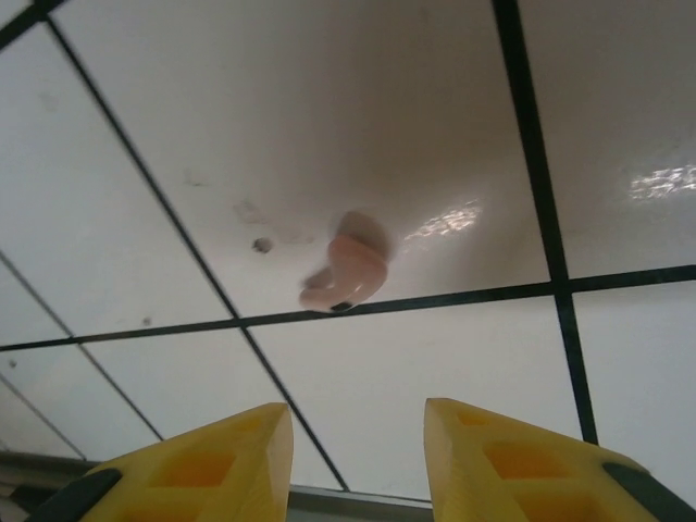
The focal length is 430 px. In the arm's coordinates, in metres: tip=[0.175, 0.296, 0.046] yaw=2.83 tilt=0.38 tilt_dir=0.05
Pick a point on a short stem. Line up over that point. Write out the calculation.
Short stem: pixel (348, 272)
Where the gripper would land: (401, 316)
Offset right in the picture: about -0.013 m
Offset up in the picture: about 0.017 m
Picture right, in the arm's axes = (cos(yaw), sin(yaw)) = (cos(2.83), sin(2.83)) = (-0.952, 0.307)
Picture up, in the arm's axes = (-sin(yaw), cos(yaw)) = (-0.307, -0.952)
Move = offset right * picture right + offset up * picture up = -0.013 * (-0.952, 0.307) + 0.017 * (-0.307, -0.952) = (0.007, -0.020) m
New position = tip + move = (0.175, 0.296) + (0.007, -0.020) = (0.182, 0.276) m
Length of the move = sqrt(0.007^2 + (-0.020)^2) = 0.021 m
Lined up already (within 0.02 m)? 0.021 >= 0.02, so no
